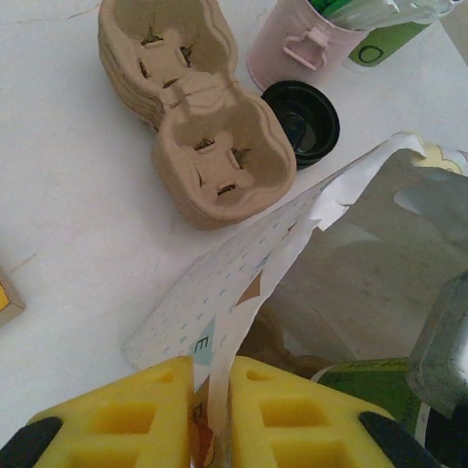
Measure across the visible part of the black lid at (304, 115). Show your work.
Actual span: about 8.7 cm
Edge pixels: (287, 81), (325, 155)
Span in the image = sqrt((325 - 287)^2 + (155 - 81)^2) = 83 px
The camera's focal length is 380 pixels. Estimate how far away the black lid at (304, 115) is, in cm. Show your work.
Distance = focal length * actual span / span in the image = 380 * 8.7 / 83 = 39.8 cm
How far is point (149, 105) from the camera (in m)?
0.32
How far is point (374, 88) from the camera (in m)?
0.49
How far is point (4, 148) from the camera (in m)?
0.34
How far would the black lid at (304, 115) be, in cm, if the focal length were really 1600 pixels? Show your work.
Distance = focal length * actual span / span in the image = 1600 * 8.7 / 83 = 167.7 cm
